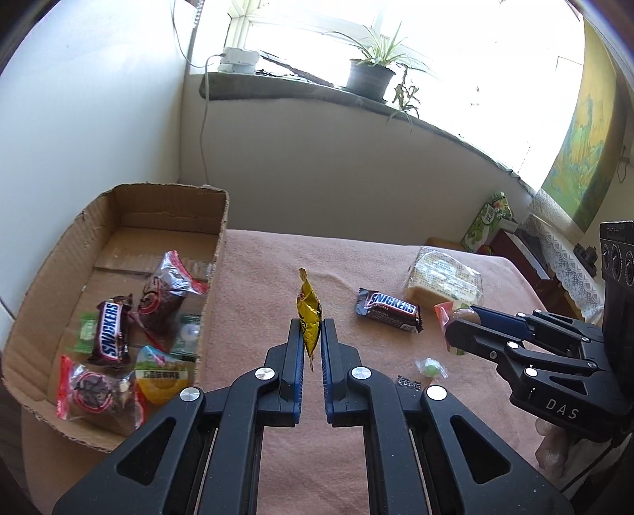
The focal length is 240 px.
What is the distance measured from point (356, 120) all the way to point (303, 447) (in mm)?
690

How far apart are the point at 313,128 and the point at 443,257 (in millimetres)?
482

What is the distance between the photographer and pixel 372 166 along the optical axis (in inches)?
26.62

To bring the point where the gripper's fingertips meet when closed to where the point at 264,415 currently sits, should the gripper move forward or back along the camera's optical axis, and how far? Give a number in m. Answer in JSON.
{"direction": "back", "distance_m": 0.065}

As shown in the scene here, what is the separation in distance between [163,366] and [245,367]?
0.066 meters

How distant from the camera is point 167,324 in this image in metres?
0.164

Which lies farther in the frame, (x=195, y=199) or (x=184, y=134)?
(x=184, y=134)

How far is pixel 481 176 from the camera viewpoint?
74.2 cm

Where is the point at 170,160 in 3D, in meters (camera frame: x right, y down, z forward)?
(-0.365, -0.265, 0.507)

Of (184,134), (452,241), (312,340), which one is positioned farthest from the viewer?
(452,241)

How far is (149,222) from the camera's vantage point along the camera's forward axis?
0.249m

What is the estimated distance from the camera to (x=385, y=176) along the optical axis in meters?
0.702

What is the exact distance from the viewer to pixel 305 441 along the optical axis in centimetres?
14.2

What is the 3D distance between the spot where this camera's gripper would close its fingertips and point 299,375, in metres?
0.051

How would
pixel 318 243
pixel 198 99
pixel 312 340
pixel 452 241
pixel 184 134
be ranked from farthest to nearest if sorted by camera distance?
pixel 452 241 → pixel 184 134 → pixel 198 99 → pixel 318 243 → pixel 312 340

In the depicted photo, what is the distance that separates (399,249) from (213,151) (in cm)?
53.1

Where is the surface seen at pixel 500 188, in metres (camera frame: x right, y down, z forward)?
(0.811, -0.324, 0.785)

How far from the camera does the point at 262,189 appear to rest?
2.187 ft

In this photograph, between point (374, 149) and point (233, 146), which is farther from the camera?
point (374, 149)

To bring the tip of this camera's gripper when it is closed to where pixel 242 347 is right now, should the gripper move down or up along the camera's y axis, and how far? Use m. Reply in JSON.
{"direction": "down", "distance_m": 0.035}

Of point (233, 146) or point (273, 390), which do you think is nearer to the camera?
point (273, 390)

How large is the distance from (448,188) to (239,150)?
28.36 inches

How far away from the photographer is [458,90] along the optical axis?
1.089 meters

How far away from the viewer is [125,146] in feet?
0.911

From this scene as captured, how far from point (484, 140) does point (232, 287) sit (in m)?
2.030

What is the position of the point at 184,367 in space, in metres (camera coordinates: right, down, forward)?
(-0.094, 0.077, 0.149)

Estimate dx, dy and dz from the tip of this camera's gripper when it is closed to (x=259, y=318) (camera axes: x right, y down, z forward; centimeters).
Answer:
(-4.9, 1.5, 8.4)
